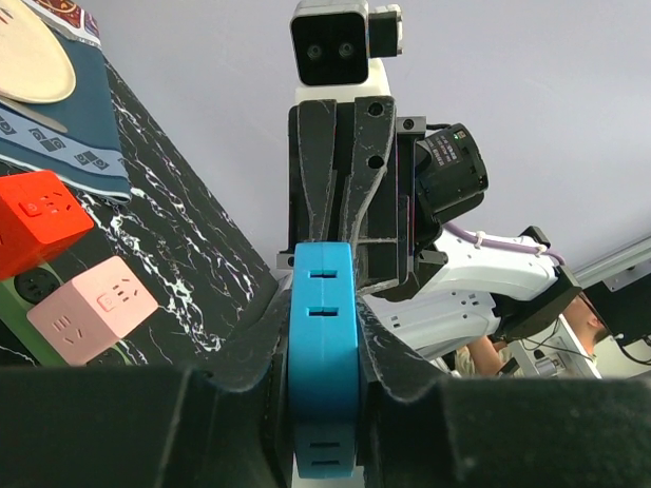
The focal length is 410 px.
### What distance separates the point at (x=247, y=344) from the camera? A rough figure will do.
9 cm.

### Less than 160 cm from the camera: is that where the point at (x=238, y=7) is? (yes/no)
Yes.

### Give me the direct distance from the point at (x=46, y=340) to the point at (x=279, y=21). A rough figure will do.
59 cm.

